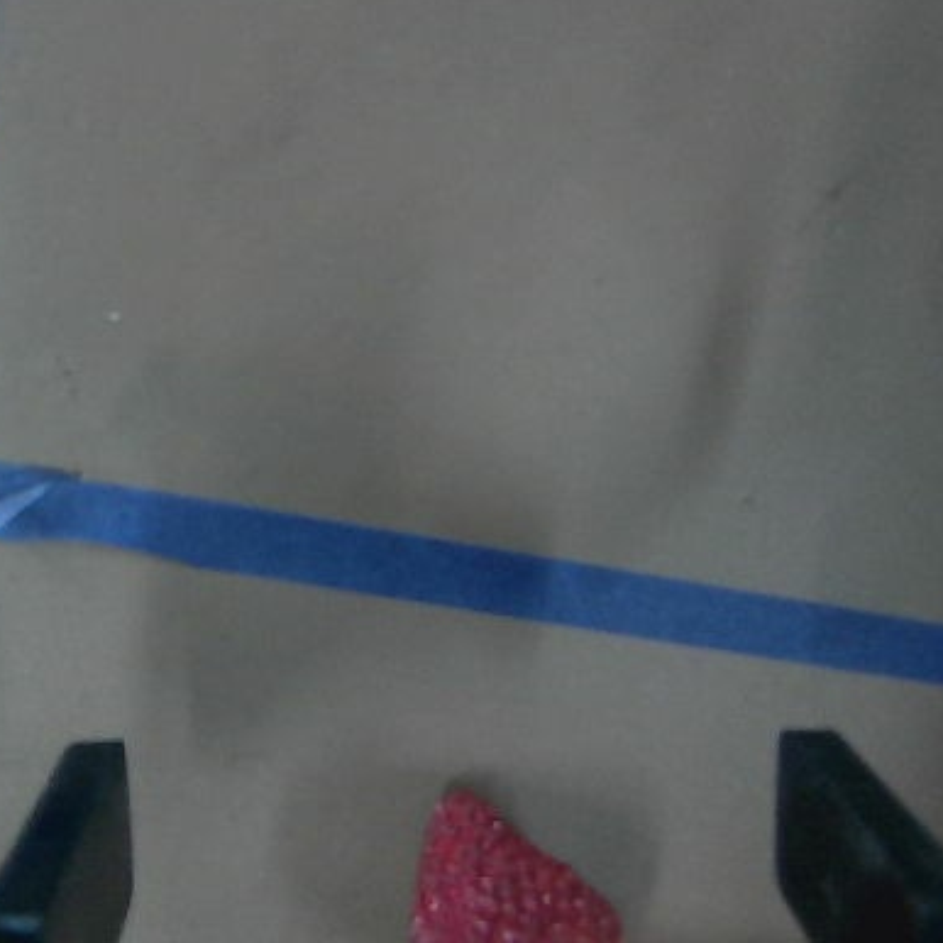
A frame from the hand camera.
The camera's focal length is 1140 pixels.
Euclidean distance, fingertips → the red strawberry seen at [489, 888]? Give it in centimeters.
approximately 1.6 centimeters
